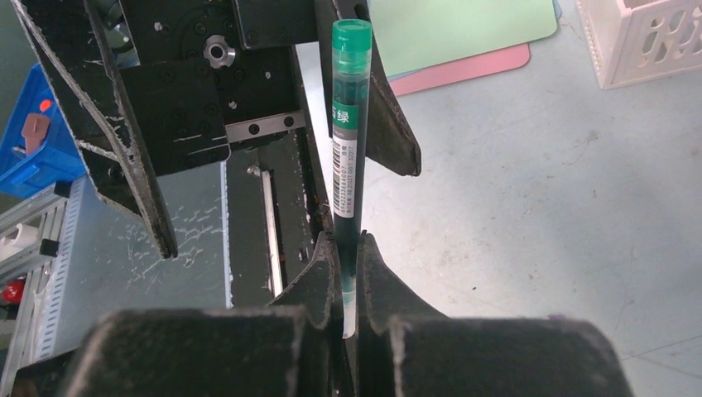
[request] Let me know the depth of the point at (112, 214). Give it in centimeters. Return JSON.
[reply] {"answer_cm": 59.5}
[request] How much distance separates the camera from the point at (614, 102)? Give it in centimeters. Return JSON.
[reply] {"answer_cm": 32.3}
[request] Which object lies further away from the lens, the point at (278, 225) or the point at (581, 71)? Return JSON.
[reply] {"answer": "point at (278, 225)"}
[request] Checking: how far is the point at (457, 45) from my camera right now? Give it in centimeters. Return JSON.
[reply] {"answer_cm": 41.7}
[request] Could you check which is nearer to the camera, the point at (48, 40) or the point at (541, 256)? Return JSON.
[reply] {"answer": "point at (48, 40)"}
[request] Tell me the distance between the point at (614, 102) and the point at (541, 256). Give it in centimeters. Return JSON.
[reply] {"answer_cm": 15.9}
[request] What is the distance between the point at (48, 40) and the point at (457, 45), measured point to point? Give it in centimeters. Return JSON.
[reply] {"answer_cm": 39.6}
